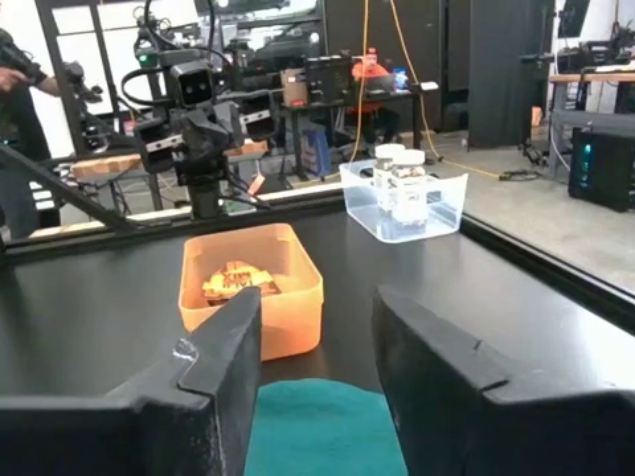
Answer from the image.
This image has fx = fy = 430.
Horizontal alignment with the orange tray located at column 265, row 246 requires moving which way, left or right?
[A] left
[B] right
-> [A] left
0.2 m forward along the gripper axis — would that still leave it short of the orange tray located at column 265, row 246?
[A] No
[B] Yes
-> [B] Yes
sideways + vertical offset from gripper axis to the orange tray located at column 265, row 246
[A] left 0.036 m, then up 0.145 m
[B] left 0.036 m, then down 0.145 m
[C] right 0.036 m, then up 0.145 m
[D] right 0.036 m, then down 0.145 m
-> [B] left 0.036 m, then down 0.145 m
